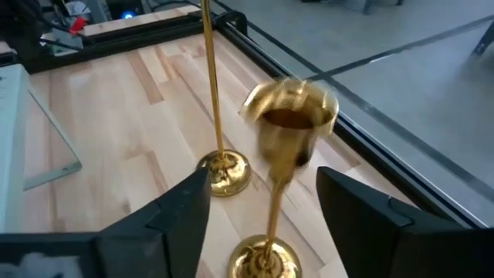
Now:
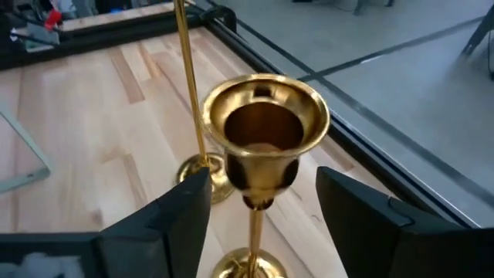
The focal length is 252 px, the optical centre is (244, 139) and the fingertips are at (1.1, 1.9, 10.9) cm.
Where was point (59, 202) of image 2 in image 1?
[91, 194]
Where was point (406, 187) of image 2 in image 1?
[413, 186]
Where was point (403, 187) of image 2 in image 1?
[410, 186]
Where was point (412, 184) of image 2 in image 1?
[419, 184]
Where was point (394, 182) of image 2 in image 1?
[401, 181]
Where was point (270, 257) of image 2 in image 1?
[283, 243]
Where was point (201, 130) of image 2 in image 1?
[220, 129]
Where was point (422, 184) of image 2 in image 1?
[430, 184]
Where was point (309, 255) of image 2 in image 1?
[318, 243]
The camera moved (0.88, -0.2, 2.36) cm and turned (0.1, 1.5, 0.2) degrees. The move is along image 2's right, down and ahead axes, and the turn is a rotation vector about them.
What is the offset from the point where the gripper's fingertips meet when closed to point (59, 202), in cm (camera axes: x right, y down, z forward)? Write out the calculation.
In image 1: (91, 194)
Lens distortion: small
With the camera's turn undone = (91, 194) rotated by (-0.1, -1.5, -0.2) degrees = (82, 196)
Shift in x = 82 − 59 = 23 px
Pixels from centre = 82 − 244 = -162 px
Depth = (focal length × move right − pixels from centre × move ahead) ÷ shift = (252 × 0.88 − (-162) × 2.36) ÷ 23 = (221.76 − (-382.32)) ÷ 23 = 604.08 ÷ 23 = 26.3 cm
Right of the camera ≈ -19.7 cm
Down from the camera ≈ 6.7 cm
From the fingertips = (right, down, depth) − fingertips = (-19.7, 6.7, 26.3) − (1.1, 1.9, 10.9) = (-20.8, 4.8, 15.4) cm
Would the fingertips close on that exact spot? no
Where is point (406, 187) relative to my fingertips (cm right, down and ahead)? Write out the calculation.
In image 1: (413, 186)
Lens distortion: small
With the camera's turn undone = (413, 186) rotated by (-0.1, -1.5, -0.2) degrees = (404, 185)
Shift in x = 404 − 406 = -2 px, too small to triangulate
Depth by eye ≈ 26.3 cm
Right of the camera ≈ 17.1 cm
Down from the camera ≈ 5.1 cm
From the fingertips = (right, down, depth) − fingertips = (17.1, 5.1, 26.3) − (1.1, 1.9, 10.9) = (16.0, 3.2, 15.4) cm
Would the fingertips close on that exact spot? no
